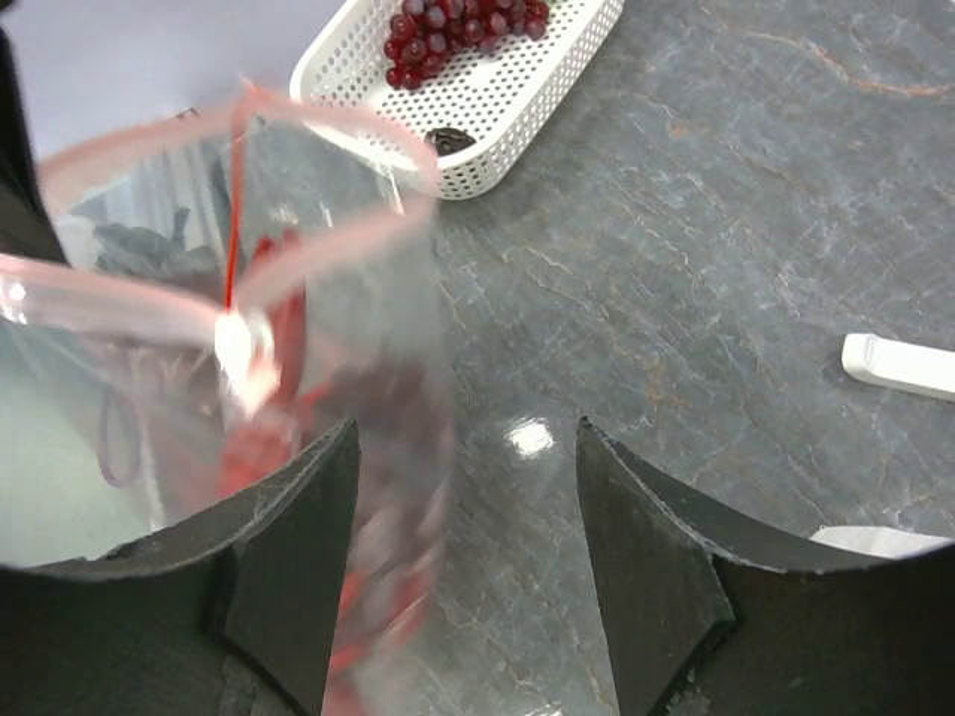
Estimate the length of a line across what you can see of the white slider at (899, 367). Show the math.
Actual size ~ 3.1 cm
Edge pixels: (895, 388), (905, 344)
Size in the image = sqrt((905 - 895)**2 + (388 - 344)**2) = 45 px
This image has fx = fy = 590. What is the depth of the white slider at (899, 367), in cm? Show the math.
Distance = focal length * actual size / size in the image = 590 * 3.1 / 45 = 40.6 cm
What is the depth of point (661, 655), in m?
0.084
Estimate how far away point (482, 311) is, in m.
0.520
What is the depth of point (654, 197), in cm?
52.0
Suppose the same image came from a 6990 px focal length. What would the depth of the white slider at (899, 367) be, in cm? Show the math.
Distance = focal length * actual size / size in the image = 6990 * 3.1 / 45 = 481.5 cm
